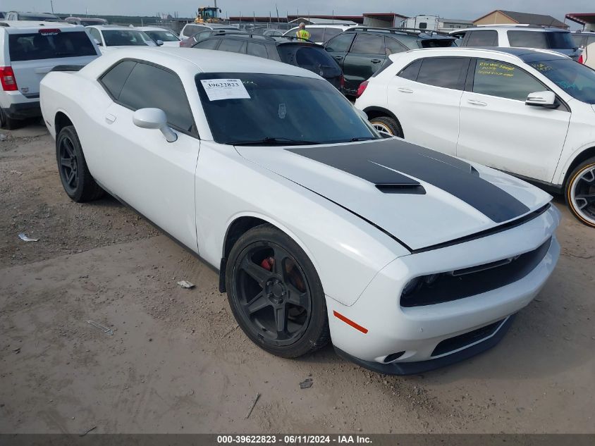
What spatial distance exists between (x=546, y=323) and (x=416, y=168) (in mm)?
1446

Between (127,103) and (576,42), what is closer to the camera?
(127,103)

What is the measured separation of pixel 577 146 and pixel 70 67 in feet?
17.2

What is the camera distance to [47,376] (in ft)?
8.74

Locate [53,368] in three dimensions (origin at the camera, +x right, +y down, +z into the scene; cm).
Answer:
(-136, 81, 272)

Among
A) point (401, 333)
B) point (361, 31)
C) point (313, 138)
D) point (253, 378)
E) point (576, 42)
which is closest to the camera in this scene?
point (401, 333)

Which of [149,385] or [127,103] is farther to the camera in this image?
[127,103]

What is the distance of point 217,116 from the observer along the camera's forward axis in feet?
10.7

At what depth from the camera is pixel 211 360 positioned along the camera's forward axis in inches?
112

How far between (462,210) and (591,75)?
172 inches

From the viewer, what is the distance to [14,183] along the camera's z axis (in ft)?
18.2

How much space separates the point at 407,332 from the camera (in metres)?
2.25

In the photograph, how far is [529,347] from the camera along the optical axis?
314cm

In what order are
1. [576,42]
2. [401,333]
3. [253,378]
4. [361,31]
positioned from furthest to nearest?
[576,42] > [361,31] > [253,378] > [401,333]

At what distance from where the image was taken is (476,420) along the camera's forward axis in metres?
2.53

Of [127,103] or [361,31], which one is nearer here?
[127,103]

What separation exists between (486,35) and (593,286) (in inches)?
384

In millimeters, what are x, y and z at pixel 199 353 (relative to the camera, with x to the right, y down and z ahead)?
(-584, 774, 2909)

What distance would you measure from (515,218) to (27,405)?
2.73 metres

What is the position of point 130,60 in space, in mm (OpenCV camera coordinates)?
(-1407, -1375, 4138)

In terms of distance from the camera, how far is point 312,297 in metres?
2.50

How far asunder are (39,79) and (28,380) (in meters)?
6.58

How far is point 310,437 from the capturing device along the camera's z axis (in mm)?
2387
